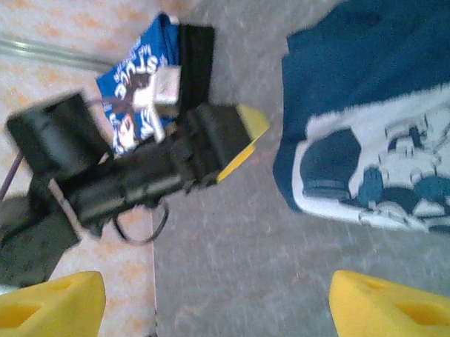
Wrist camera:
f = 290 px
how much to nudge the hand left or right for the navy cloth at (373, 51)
0.137 m right
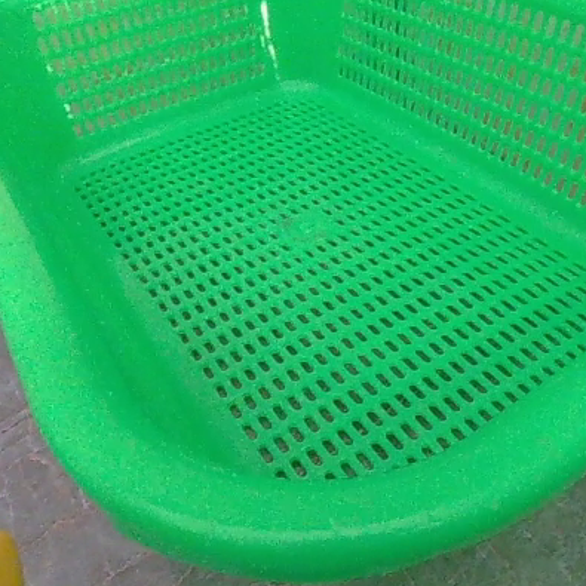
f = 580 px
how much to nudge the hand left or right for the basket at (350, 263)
0.019 m right
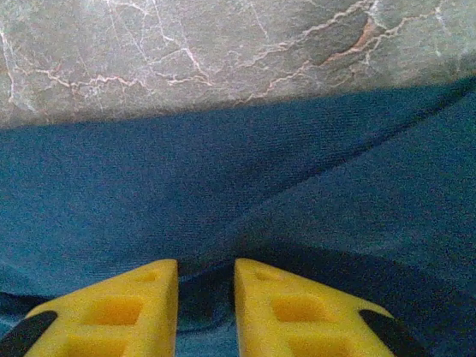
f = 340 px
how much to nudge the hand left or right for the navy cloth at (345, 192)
0.039 m right
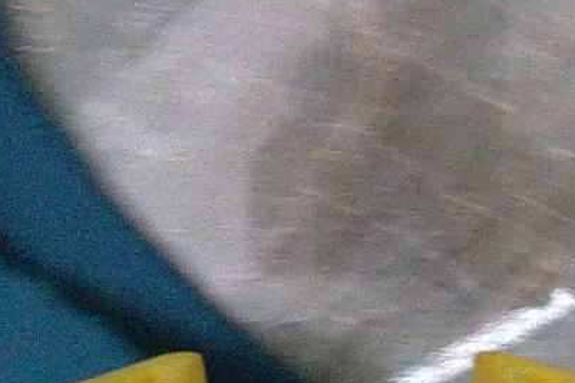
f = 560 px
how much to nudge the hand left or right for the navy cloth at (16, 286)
0.075 m left
